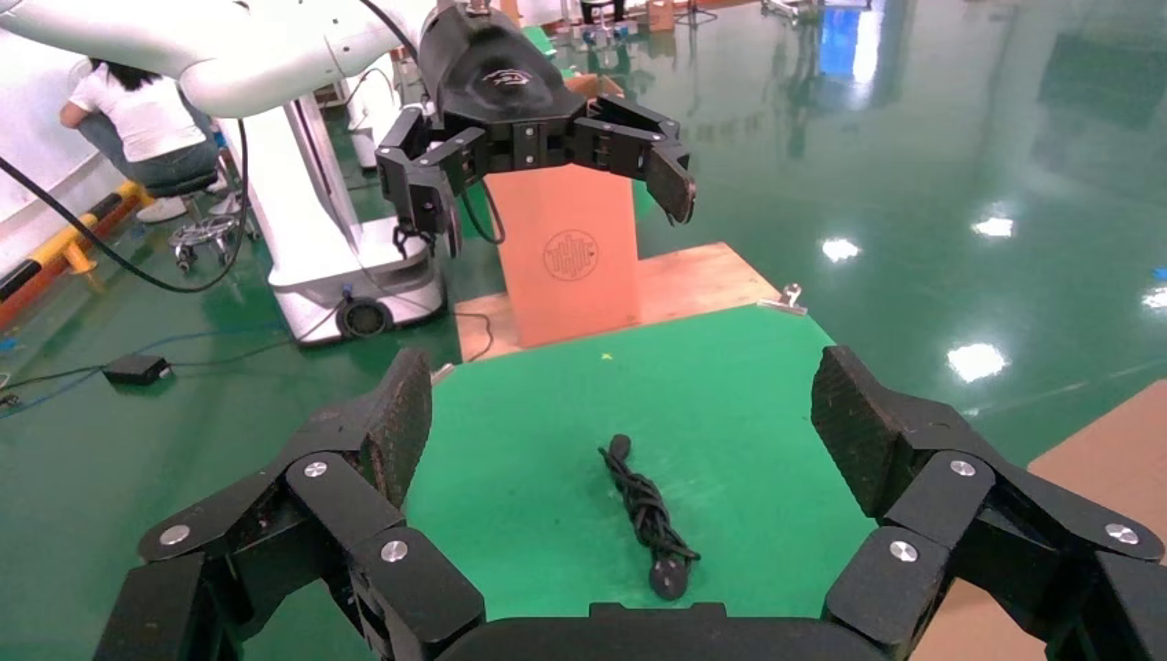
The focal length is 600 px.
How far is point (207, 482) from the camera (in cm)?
163.0
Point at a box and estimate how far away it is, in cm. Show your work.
Position in the image: (564, 205)
Edge pixels: (501, 262), (634, 237)
Size in pixels = √((634 - 501)² + (262 - 237)²) = 135 px
Physical size ≈ 34.9 cm
Distance = focal length · physical size / size in pixels = 600 · 34.9 / 135 = 155.1 cm
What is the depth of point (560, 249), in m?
1.532
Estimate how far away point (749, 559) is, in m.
0.548
